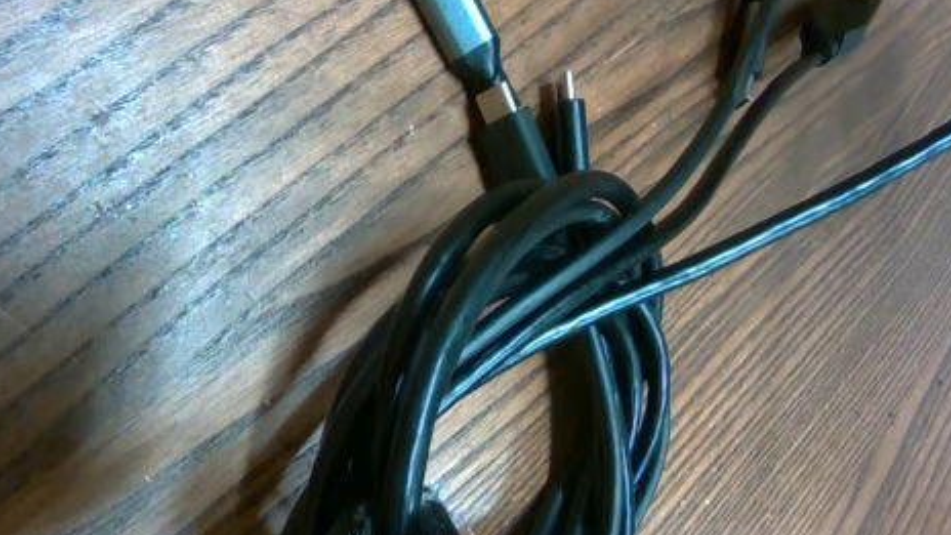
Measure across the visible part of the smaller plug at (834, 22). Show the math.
True size ≈ 1.7 cm
Opposite edges: (808, 9), (861, 36)
Size in pixels = √((861 − 808)² + (36 − 9)²) = 59 px
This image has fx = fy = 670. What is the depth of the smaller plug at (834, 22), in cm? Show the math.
Distance from the camera = focal length × true size / size in pixels = 670 × 1.7 / 59 = 19.3 cm
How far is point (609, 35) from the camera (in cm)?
16.6
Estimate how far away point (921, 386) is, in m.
0.24
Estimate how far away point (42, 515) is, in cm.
10.7
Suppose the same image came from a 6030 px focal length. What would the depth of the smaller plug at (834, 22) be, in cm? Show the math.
Distance from the camera = focal length × true size / size in pixels = 6030 × 1.7 / 59 = 173.7 cm
